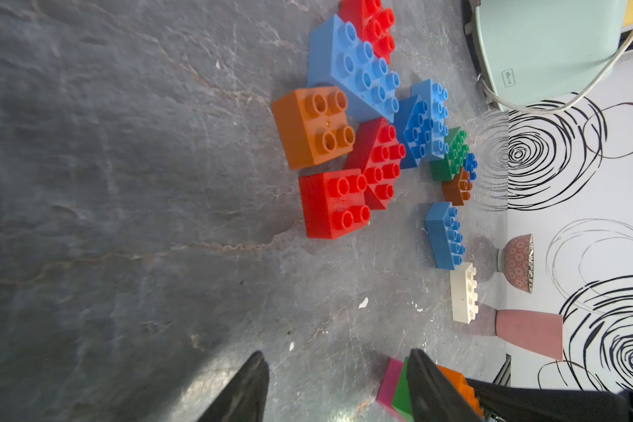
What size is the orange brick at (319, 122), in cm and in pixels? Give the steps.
Physical size ≈ 3.6 cm
Edge pixels: (280, 135), (346, 115)
Apparent size = √((346 − 280)² + (135 − 115)²) = 69 px
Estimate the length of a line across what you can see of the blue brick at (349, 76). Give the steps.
Physical size ≈ 7.0 cm
Edge pixels: (310, 34), (392, 121)
Apparent size = √((392 − 310)² + (121 − 34)²) = 120 px
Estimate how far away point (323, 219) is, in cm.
12.7
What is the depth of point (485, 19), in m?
0.349
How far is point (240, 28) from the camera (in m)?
0.110
